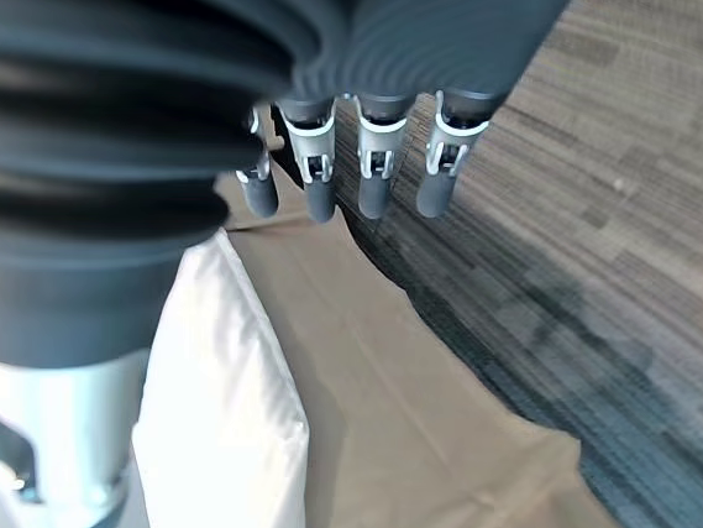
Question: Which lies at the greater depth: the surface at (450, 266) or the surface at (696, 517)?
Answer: The surface at (450, 266).

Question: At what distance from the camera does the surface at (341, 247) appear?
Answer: Roughly 24.9 in.

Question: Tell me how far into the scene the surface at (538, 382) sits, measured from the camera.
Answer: Roughly 27.8 in.

